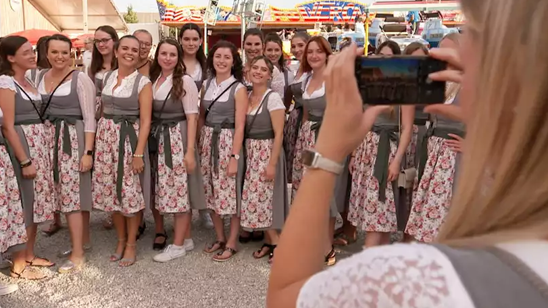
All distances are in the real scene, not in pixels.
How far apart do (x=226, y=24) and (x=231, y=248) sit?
2693 cm

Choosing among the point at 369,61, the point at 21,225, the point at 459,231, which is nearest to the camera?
the point at 459,231

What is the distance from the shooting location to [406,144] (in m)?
3.89

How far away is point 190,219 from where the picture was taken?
4.47m

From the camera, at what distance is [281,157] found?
4.28 metres

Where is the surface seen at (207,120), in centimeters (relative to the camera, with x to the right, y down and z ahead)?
(-61, -30, 438)

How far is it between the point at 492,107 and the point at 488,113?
11mm

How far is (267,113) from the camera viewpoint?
418 cm

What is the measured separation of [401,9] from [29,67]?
22.0 m

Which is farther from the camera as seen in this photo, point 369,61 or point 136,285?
point 136,285

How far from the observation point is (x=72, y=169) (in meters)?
4.02

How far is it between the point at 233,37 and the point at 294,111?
98.2 ft

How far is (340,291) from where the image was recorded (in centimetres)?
64

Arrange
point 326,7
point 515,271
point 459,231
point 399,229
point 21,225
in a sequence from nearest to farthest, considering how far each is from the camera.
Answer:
point 515,271 → point 459,231 → point 21,225 → point 399,229 → point 326,7

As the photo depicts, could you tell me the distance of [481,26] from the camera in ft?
2.15

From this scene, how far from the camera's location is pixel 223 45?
4.36m

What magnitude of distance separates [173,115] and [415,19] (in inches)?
799

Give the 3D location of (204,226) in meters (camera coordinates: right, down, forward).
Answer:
(-0.75, 0.77, 5.21)

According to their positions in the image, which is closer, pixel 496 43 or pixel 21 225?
pixel 496 43

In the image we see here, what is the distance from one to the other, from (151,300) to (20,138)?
5.27 feet

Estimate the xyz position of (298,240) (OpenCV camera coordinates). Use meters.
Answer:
(0.04, 0.14, 0.78)

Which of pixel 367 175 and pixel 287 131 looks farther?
pixel 287 131

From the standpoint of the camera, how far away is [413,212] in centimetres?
381
